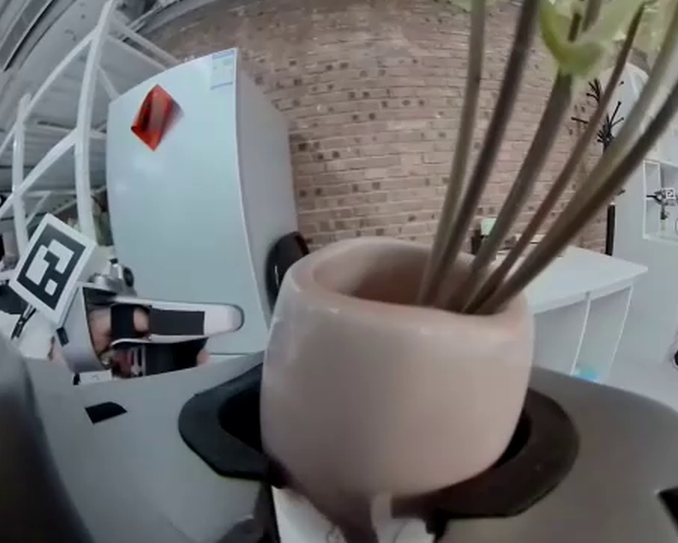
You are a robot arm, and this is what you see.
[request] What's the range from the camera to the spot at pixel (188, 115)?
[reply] 46.5 centimetres
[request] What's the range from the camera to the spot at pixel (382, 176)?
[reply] 103.3 centimetres
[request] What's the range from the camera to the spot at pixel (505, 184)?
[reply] 97.1 centimetres
